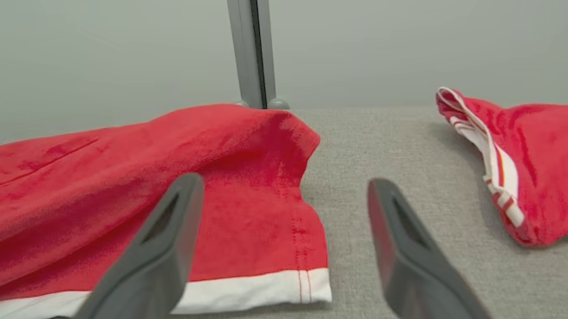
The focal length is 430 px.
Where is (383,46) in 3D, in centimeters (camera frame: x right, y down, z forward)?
(16.1, -18.3, 68.4)

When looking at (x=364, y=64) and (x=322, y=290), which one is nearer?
(x=322, y=290)

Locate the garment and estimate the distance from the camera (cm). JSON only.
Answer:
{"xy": [42, 205], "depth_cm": 21.9}

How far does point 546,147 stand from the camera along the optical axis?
29.7cm

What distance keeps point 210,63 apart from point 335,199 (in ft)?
1.615

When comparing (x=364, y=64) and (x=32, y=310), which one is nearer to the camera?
(x=32, y=310)

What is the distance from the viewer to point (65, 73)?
2.519 feet

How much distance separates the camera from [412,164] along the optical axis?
337mm

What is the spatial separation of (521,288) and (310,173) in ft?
0.535

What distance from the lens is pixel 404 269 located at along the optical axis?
0.082 meters

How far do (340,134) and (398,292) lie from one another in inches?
12.39

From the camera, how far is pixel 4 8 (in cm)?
71.6

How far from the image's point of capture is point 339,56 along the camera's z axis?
702mm

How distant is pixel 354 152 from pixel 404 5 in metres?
0.387

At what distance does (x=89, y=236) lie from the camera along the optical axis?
0.743 ft

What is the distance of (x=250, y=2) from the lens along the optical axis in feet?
2.240

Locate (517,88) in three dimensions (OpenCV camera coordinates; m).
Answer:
(0.386, -0.117, 0.691)

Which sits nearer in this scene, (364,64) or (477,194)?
(477,194)
